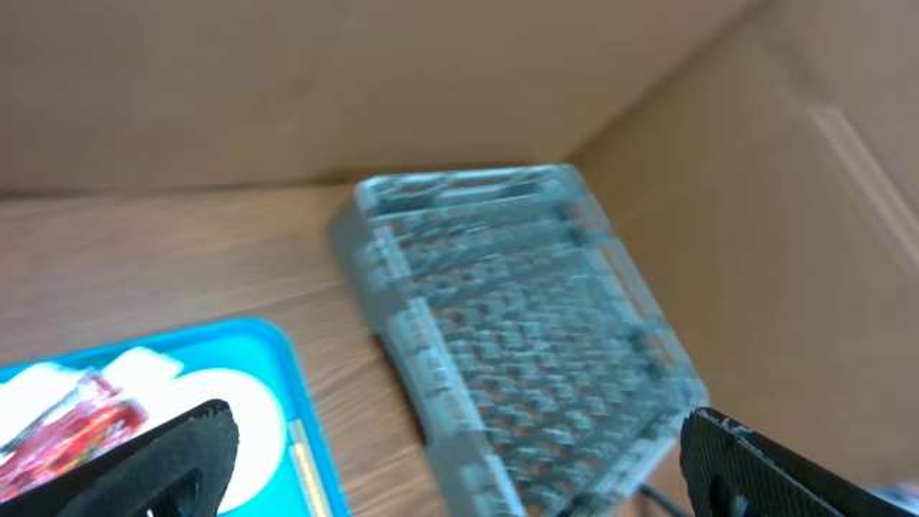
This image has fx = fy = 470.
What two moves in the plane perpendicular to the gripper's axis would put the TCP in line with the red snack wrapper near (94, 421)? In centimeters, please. left 28.8 cm / down 20.0 cm
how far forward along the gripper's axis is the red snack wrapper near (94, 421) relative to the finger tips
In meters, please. 0.197 m
